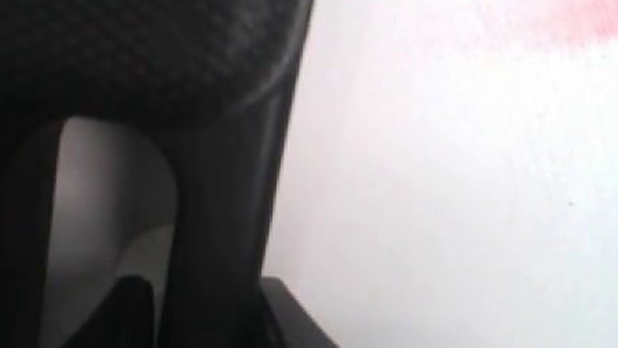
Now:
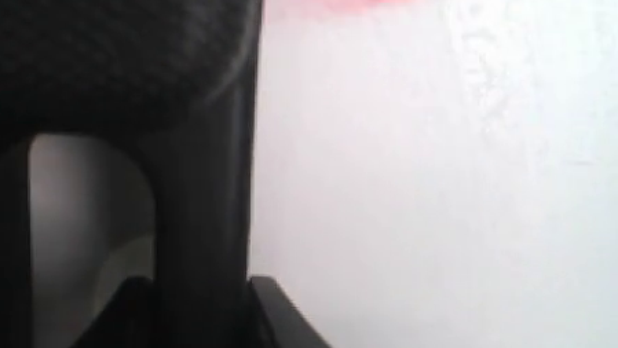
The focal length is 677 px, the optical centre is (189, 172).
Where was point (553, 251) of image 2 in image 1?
out of view
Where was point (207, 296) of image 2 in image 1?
moved
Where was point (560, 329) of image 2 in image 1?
out of view
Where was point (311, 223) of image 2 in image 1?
[526, 255]
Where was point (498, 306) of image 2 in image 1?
out of view
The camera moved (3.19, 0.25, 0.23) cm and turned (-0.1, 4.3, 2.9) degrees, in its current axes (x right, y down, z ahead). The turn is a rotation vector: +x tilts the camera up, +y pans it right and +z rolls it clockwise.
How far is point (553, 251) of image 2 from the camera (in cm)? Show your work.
In image 1: out of view, so can't triangulate
Depth by eye ~ 13.7 cm
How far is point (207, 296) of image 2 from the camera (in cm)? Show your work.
In image 1: it moved, so can't triangulate
Depth by eye ~ 9.4 cm
